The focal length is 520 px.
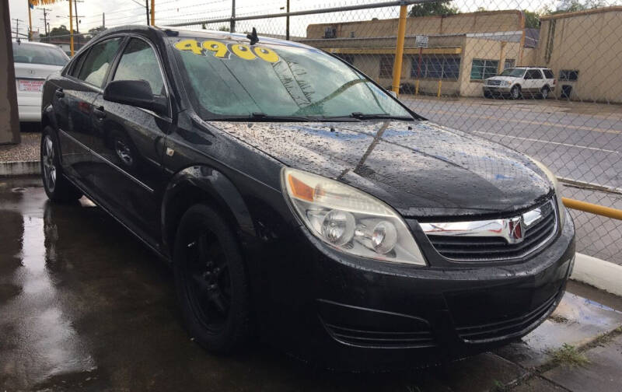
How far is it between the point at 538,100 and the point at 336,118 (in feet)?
25.8

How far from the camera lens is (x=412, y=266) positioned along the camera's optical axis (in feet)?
6.34

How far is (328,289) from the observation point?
75.4 inches

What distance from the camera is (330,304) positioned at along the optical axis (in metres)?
1.93

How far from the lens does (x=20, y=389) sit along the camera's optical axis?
2.22 metres

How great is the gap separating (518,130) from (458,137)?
1256 cm

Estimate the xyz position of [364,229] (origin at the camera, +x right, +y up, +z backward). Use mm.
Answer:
(202, -125, -1976)

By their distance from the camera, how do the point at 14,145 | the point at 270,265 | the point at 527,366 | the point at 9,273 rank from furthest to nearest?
1. the point at 14,145
2. the point at 9,273
3. the point at 527,366
4. the point at 270,265

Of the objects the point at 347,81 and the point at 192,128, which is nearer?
the point at 192,128

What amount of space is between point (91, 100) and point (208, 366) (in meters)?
2.29

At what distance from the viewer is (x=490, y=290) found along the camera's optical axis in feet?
6.51

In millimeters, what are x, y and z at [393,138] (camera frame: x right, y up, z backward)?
(440, 311, -2799)

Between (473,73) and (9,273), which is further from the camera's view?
(473,73)

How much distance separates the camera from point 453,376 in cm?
247

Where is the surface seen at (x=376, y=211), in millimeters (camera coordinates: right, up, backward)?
(250, -58, -1987)

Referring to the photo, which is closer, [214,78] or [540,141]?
[214,78]

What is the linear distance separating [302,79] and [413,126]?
749mm

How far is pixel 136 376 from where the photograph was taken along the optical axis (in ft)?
7.71

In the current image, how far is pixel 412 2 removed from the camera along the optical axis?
452 centimetres

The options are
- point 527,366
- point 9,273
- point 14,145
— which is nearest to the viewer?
point 527,366

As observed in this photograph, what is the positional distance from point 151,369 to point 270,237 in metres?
0.92

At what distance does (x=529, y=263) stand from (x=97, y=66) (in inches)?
135

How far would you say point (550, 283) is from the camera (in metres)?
2.23
